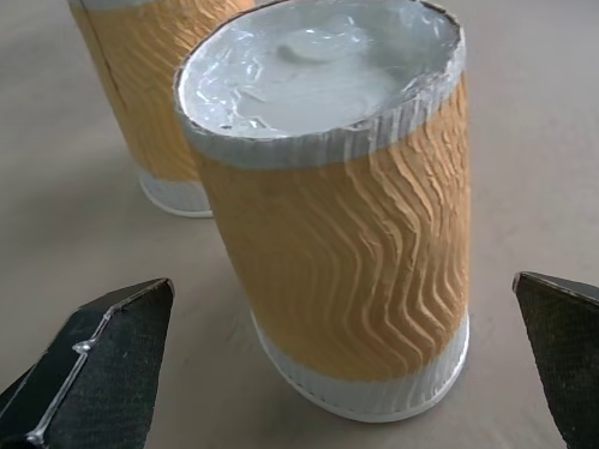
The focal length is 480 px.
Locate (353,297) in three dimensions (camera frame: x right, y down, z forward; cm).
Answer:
(1.1, 1.5, 9.8)

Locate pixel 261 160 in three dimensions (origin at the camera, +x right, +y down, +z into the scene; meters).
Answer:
(-0.007, -0.011, 0.082)

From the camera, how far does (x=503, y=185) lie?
0.579 ft

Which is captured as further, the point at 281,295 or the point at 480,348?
the point at 480,348

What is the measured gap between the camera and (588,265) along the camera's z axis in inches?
5.83

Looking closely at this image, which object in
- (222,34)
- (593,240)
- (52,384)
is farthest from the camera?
(593,240)

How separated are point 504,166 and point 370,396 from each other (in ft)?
0.356

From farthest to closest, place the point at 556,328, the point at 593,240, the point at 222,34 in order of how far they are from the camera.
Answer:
the point at 593,240 → the point at 222,34 → the point at 556,328

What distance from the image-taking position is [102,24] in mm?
149

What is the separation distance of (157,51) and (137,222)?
0.079 meters

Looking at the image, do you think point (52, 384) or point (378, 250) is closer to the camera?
point (52, 384)

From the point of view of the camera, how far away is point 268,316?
0.116 meters

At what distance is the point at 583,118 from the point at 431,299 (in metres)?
0.136

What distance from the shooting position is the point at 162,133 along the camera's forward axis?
0.175 meters

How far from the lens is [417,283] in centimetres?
9.9

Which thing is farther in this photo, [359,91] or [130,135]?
[130,135]

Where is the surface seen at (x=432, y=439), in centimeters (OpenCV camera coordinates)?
(3.6, 5.8, 12.4)

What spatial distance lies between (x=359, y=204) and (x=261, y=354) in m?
0.082

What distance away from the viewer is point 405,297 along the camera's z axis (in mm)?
100

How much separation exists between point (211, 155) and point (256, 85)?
0.060ft

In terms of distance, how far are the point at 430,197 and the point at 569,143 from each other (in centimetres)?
12.7

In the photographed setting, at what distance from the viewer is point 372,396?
123 mm

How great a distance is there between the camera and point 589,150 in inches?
7.09
